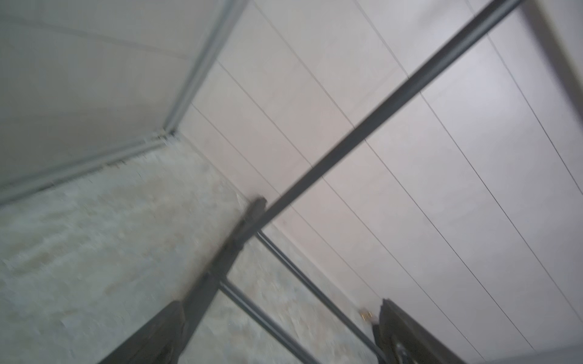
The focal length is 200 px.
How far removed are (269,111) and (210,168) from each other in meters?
0.20

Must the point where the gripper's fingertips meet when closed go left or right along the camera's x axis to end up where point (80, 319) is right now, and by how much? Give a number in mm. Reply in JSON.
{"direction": "left", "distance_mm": 225}

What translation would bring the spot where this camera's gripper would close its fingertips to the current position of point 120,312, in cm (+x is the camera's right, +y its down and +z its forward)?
(-20.1, 9.0, 15.6)

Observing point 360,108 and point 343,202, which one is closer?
point 360,108

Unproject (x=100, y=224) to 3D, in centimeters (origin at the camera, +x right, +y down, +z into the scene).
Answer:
(-25.9, 4.4, 28.9)

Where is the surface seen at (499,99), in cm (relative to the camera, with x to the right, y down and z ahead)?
(42.3, -16.8, 39.7)

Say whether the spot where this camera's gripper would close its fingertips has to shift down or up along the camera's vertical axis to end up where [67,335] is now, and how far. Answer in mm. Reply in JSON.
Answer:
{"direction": "down", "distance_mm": 91}

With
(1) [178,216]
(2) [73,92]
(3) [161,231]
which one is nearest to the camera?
(2) [73,92]

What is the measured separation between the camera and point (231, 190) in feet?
1.70

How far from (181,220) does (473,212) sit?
0.66 metres

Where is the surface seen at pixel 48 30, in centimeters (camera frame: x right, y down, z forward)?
(-22.8, -14.7, 19.8)

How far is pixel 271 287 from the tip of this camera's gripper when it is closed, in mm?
375

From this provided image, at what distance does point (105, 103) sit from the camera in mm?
299

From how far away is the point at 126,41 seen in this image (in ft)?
0.86

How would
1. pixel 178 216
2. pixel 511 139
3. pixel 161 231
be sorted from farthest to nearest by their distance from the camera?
pixel 511 139 > pixel 178 216 > pixel 161 231

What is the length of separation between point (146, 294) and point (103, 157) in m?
0.24

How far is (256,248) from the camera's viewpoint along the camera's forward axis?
0.47 metres

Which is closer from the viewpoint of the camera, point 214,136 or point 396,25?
point 396,25

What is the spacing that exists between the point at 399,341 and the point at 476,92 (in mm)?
525

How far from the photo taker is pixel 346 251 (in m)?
0.61

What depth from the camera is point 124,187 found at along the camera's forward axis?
0.34 meters

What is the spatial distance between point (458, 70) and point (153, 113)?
0.60m

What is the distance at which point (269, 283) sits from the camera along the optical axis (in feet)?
1.45

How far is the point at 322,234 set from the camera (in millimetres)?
605

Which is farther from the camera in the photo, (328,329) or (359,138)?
(328,329)

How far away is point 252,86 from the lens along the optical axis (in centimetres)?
48.4

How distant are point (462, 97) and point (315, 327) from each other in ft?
1.81
